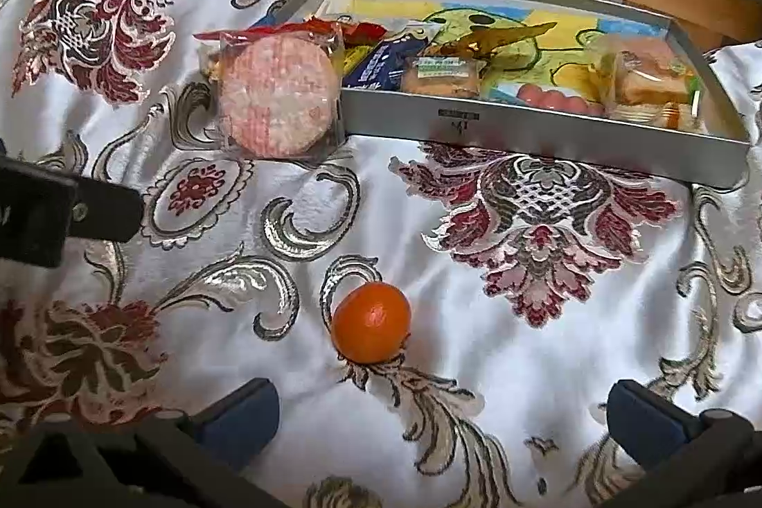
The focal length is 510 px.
<question>How wide does the hand have to open to take the tangerine near <370, 323> (cm)? Reply in plain English.</question>
<answer>A grasp on the tangerine near <370, 323> requires a jaw opening of about 3.4 cm.</answer>
<question>how far away is the grey metal tray from the camera in this shot
In cm, please. Reply in plain English.</question>
<answer>The depth of the grey metal tray is 28.0 cm.</answer>
